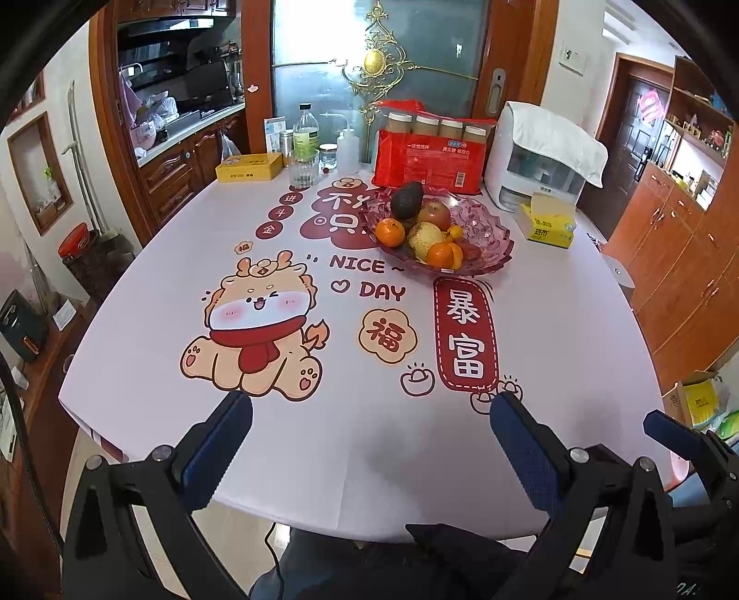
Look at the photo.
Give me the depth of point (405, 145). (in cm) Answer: 57.5 cm
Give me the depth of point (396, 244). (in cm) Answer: 41.5 cm
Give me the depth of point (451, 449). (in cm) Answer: 29.3 cm
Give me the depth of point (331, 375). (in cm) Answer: 34.7 cm
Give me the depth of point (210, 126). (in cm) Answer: 137.9 cm
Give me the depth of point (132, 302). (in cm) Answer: 39.5 cm
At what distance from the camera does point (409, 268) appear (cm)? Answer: 48.1 cm
